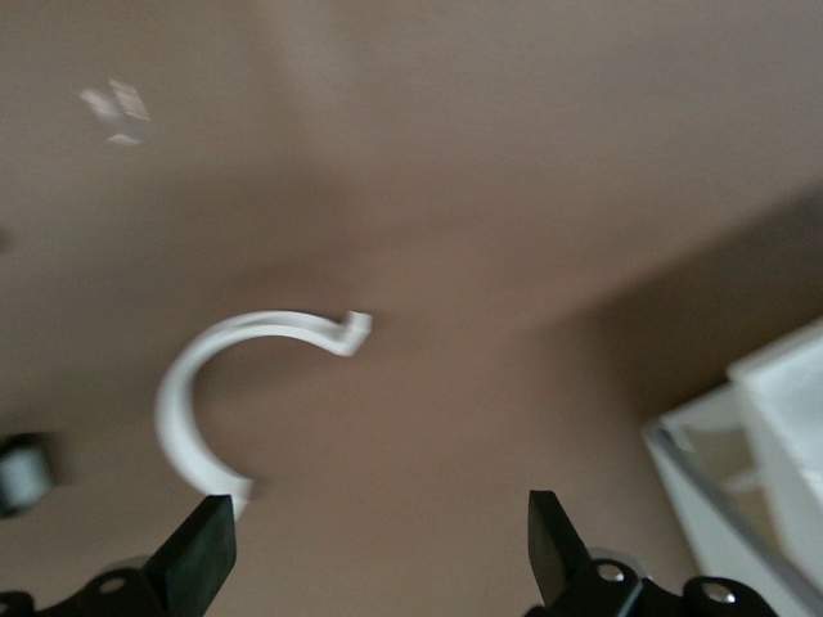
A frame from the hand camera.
Along the gripper's forward direction, how far do the fingertips have left to the white curved clip at x=187, y=450? Use a full sentence.
The forward distance from the fingertips along the gripper's axis to the white curved clip at x=187, y=450 is 20.4 centimetres.
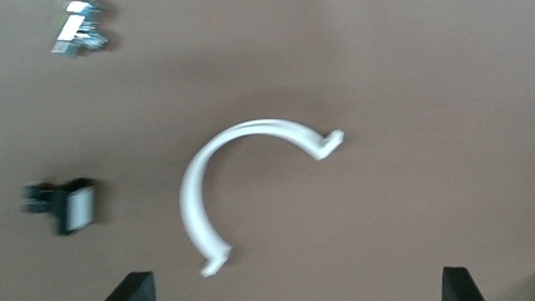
Along the gripper's forward direction, how far do the fingertips have left to the white curved clip? Use a full sentence.
The forward distance from the fingertips along the gripper's axis to the white curved clip is 32.3 centimetres.
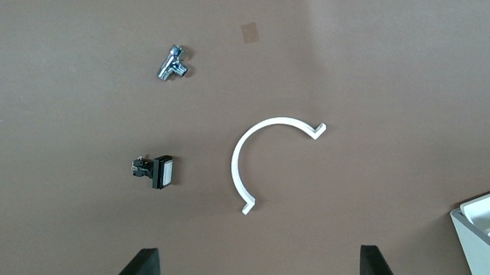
Along the gripper's forward direction, how far do the fingertips have left to the white curved clip? Use a full sentence.
The forward distance from the fingertips along the gripper's axis to the white curved clip is 39.6 centimetres.
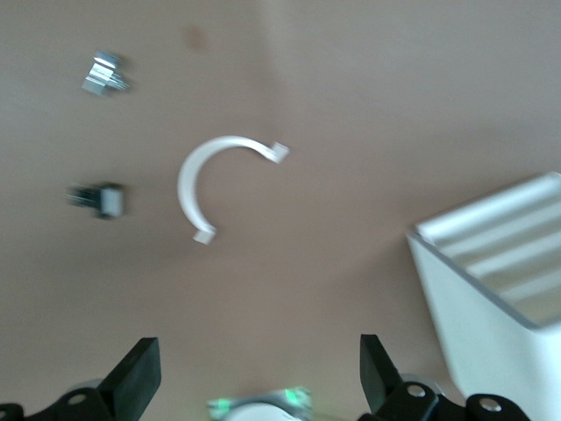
Along the gripper's forward direction, how far do the fingertips have left to the white curved clip? Use a full sentence.
The forward distance from the fingertips along the gripper's axis to the white curved clip is 36.8 centimetres.
